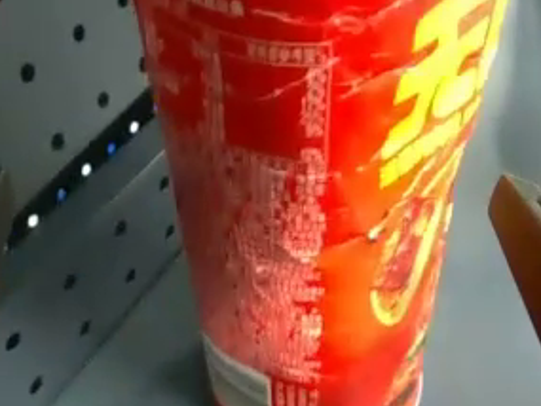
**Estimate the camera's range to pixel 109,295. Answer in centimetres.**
21.7

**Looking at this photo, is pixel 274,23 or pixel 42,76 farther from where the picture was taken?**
pixel 42,76

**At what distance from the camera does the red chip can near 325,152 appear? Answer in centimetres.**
10.2

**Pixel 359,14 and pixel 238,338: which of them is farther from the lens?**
pixel 238,338

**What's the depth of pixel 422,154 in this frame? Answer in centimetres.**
11.0

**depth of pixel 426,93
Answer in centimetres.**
10.1

